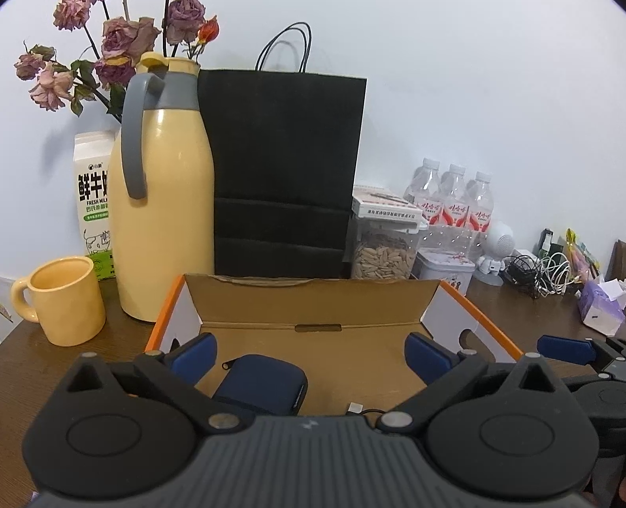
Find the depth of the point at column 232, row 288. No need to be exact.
32 centimetres
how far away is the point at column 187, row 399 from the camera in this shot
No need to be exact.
6 centimetres
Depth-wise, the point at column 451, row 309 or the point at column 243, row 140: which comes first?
The point at column 451, row 309
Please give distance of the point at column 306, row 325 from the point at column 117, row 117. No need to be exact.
43 centimetres
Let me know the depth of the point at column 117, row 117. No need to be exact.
35 centimetres
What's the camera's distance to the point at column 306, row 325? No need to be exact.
36 centimetres
